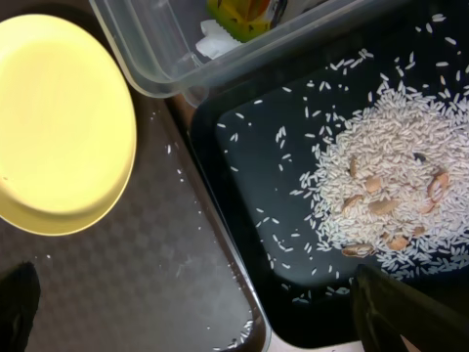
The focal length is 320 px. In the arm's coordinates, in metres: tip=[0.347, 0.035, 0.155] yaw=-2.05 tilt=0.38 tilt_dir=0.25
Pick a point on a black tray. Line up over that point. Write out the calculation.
Black tray: at (314, 326)
Spot straight below the gripper: (245, 189)
Gap right in the picture ≈ 0.058 m
Gap up in the picture ≈ -0.104 m
Picture right, in the arm's axes = (cos(yaw), sin(yaw)) = (cos(-2.05), sin(-2.05)) = (-0.461, -0.887)
Picture up, in the arm's axes = (-sin(yaw), cos(yaw)) = (0.887, -0.461)
Move = gap right × picture right + gap up × picture up = 0.058 × (-0.461, -0.887) + (-0.104) × (0.887, -0.461) = (-0.119, -0.004) m
New position = tip + move = (0.347, 0.035) + (-0.119, -0.004) = (0.228, 0.031) m
Length of the move = √((-0.119)² + (-0.004)²) = 0.119 m
Already lined up (within 0.02 m)? 0.119 ≥ 0.02, so no
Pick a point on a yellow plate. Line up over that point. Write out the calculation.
Yellow plate: at (44, 131)
Spot straight below the gripper: (245, 189)
Gap right in the picture ≈ -0.181 m
Gap up in the picture ≈ 0.045 m
Picture right, in the arm's axes = (cos(yaw), sin(yaw)) = (cos(-2.05), sin(-2.05)) = (-0.461, -0.887)
Picture up, in the arm's axes = (-sin(yaw), cos(yaw)) = (0.887, -0.461)
Move = gap right × picture right + gap up × picture up = -0.181 × (-0.461, -0.887) + 0.045 × (0.887, -0.461) = (0.123, 0.140) m
New position = tip + move = (0.347, 0.035) + (0.123, 0.140) = (0.470, 0.175) m
Length of the move = √(0.123² + 0.140²) = 0.186 m
Already lined up (within 0.02 m)? 0.186 ≥ 0.02, so no
